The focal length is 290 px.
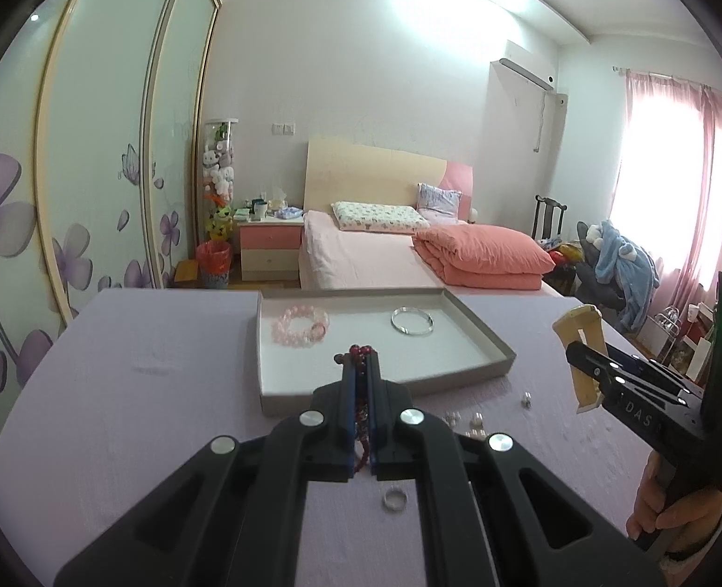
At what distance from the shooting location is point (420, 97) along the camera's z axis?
1.977m

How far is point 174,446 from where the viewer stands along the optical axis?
202mm

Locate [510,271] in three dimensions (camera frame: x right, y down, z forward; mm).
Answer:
(773, -115, 1341)

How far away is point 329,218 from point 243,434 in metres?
1.940

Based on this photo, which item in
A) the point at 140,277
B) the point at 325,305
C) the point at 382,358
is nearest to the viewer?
the point at 382,358

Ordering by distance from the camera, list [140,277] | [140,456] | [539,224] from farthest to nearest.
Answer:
[539,224]
[140,277]
[140,456]

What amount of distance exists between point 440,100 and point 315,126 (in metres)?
1.120

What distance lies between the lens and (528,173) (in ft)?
8.387

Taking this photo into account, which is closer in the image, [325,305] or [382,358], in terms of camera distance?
[382,358]

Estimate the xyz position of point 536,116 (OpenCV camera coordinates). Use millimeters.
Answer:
(1919, -1923, 2252)

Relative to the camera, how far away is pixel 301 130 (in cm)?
191.5

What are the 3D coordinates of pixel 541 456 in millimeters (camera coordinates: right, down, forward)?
(203, 184, 236)

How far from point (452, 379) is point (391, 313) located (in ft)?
0.591

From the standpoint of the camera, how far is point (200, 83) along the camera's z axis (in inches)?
56.75

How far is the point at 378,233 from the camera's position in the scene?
75.47 inches

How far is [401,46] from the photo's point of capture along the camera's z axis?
170.5 centimetres

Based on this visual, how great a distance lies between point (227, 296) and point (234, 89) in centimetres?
205.4

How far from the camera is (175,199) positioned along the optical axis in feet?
4.967

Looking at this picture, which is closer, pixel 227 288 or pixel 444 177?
pixel 227 288

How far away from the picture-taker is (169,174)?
4.403ft

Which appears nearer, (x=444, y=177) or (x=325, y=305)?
(x=325, y=305)

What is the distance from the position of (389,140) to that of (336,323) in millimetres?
2142
